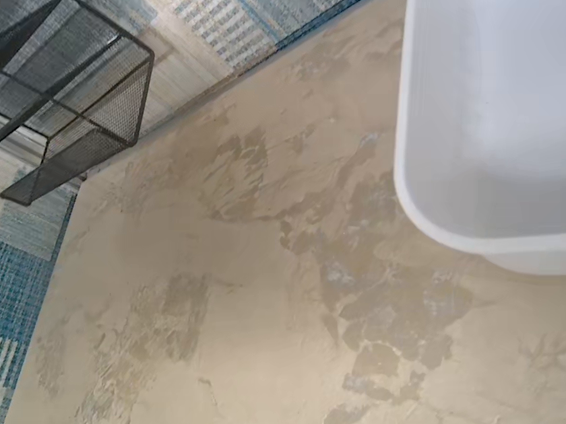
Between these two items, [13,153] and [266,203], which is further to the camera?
[13,153]

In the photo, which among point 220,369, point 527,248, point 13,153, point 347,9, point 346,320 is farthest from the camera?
point 13,153

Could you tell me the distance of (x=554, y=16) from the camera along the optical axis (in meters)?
0.299

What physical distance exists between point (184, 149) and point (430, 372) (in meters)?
0.390

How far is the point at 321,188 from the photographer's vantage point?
374 millimetres

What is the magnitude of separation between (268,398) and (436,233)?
0.574 ft

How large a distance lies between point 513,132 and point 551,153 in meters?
0.025

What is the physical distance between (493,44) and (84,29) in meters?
0.452

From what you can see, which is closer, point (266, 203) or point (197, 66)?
point (266, 203)

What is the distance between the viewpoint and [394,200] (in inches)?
12.82

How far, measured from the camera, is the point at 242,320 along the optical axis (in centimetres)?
37.3

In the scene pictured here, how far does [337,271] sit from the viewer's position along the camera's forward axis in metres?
0.332

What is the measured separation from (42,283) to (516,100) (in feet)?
2.498

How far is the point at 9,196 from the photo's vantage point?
2.097 feet

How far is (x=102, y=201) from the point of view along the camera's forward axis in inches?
26.68

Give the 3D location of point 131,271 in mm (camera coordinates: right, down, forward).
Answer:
(-186, 68, 528)

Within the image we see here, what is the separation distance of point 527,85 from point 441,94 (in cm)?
5.0

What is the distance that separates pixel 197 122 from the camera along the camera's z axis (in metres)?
0.566

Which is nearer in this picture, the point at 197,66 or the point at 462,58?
the point at 462,58

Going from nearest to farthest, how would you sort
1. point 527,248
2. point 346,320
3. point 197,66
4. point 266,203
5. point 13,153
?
point 527,248 → point 346,320 → point 266,203 → point 197,66 → point 13,153

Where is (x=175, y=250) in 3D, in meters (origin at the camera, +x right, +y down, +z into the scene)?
(-0.120, 0.039, 0.482)

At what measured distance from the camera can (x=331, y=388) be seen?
29.8cm

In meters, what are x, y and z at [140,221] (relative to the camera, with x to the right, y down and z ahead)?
(-0.187, 0.011, 0.565)
